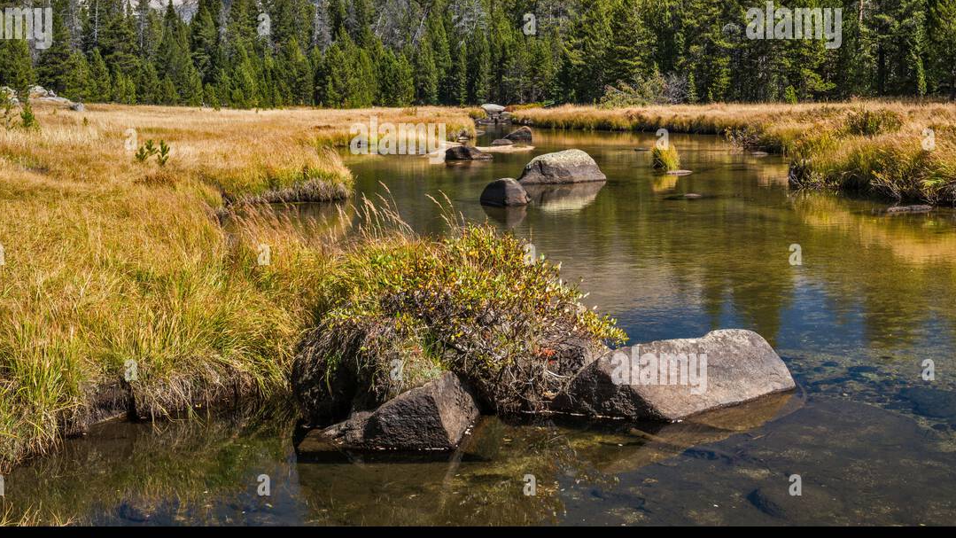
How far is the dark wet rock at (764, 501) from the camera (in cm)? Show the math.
Edge pixels: (754, 488), (783, 519)
Physical size ≈ 36.1 cm
Size in pixels = √((783 - 754)² + (519 - 488)²) = 42 px
Focal length ≈ 750 px
Depth = focal length × physical size / size in pixels = 750 × 36.1 / 42 = 644.6 cm
